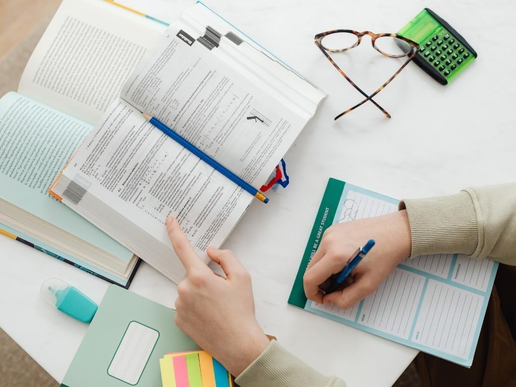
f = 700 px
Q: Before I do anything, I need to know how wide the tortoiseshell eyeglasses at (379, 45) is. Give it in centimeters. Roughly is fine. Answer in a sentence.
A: Side to side, the width of the tortoiseshell eyeglasses at (379, 45) is about 13 cm.
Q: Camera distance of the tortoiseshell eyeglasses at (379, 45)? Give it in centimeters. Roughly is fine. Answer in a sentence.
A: The tortoiseshell eyeglasses at (379, 45) has a depth from the camera of 92 cm.
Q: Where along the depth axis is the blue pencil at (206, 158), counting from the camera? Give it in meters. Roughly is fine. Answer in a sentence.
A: Looking through the camera, the blue pencil at (206, 158) is about 0.87 m away.
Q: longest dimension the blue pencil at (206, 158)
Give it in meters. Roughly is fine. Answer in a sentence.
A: From one end to the other, the blue pencil at (206, 158) is roughly 0.19 m.
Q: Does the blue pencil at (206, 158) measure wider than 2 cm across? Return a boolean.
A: false
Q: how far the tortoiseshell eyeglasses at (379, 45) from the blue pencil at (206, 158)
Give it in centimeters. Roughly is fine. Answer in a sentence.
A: As the crow flies, the tortoiseshell eyeglasses at (379, 45) to the blue pencil at (206, 158) is 28 cm.
